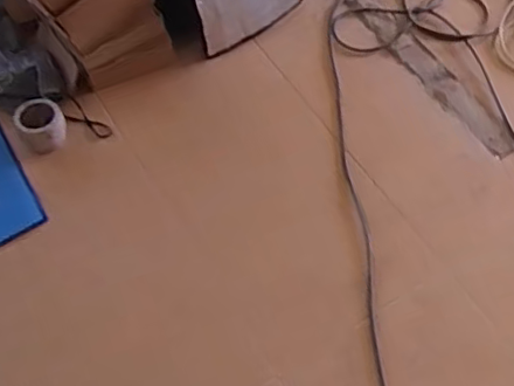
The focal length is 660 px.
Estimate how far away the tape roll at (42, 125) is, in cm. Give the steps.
Edge pixels: (39, 98), (39, 153)
Actual span: about 13.9 cm
Span in the image = 153 - 98 = 55 px
Distance from the camera = focal length * actual span / span in the image = 660 * 13.9 / 55 = 166.8 cm
